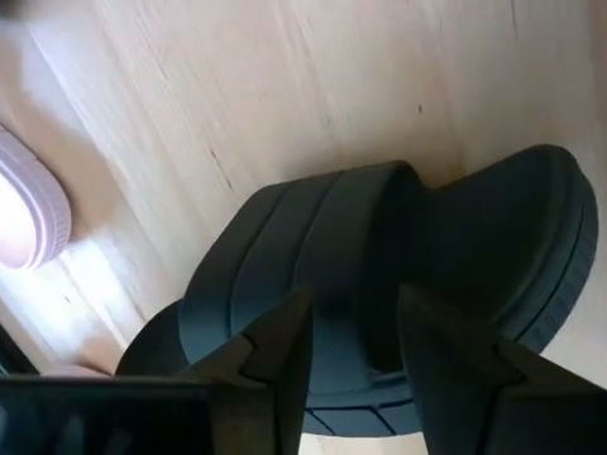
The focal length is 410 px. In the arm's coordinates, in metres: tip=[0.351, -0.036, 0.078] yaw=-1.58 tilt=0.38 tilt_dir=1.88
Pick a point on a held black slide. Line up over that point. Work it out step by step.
Held black slide: at (453, 254)
Where the gripper would land: (355, 303)
Error right in the image: about 0.022 m
Error up in the image: about 0.007 m
Image right, in the arm's axes = (cos(yaw), sin(yaw)) = (cos(-1.58), sin(-1.58)) = (-0.009, -1.000)
Image up, in the arm's axes = (-sin(yaw), cos(yaw)) = (1.000, -0.009)
Move = error right * image right + error up * image up = 0.022 * (-0.009, -1.000) + 0.007 * (1.000, -0.009) = (0.007, -0.022) m
Target = tip + move = (0.351, -0.036) + (0.007, -0.022) = (0.358, -0.058) m
Distance to move = sqrt(0.007^2 + (-0.022)^2) = 0.023 m
Lined up to begin with (within 0.02 m)? 0.023 >= 0.02, so no
